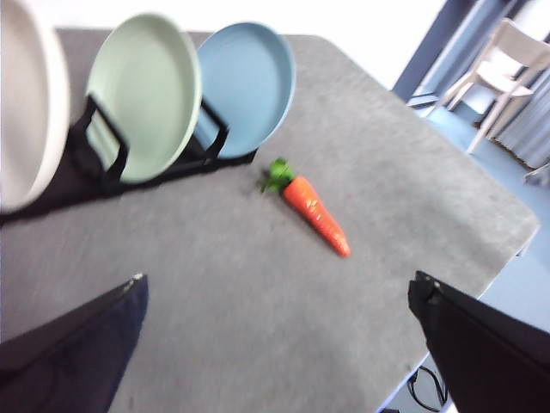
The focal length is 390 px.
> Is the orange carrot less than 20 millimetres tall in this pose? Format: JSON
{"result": false}
